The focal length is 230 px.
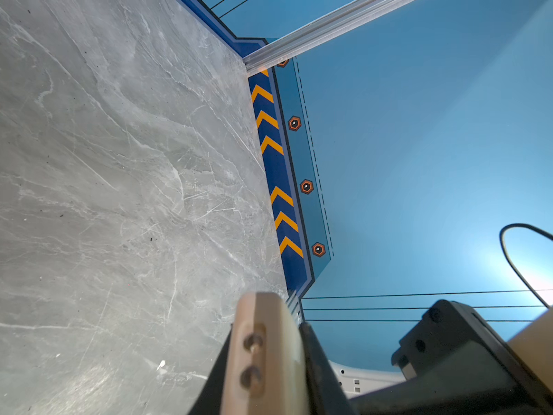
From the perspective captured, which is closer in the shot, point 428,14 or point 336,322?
point 428,14

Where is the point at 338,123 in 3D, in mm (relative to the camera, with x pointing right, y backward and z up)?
(189, -712, 241)

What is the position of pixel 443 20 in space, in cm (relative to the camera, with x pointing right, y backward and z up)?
(42.5, -59.7, 44.6)

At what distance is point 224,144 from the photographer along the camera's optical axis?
53.6 centimetres

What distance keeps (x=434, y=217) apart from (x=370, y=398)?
26.94 inches

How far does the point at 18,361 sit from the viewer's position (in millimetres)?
192

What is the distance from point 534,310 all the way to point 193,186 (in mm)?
852

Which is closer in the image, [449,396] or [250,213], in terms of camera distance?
[449,396]

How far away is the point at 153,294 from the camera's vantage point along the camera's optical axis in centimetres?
31.7

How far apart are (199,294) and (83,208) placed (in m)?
0.215

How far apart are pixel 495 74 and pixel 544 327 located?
70.4 centimetres

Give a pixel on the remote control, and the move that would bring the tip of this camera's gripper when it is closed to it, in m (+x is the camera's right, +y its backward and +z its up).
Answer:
[263, 359], offset (0.000, 0.036, 0.013)

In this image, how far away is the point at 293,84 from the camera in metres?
0.748

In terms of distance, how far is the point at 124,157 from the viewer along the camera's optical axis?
306 mm

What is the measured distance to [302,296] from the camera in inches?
31.85

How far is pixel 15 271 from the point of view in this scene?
7.77 inches

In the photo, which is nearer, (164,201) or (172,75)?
(164,201)

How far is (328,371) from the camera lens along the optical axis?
69 mm
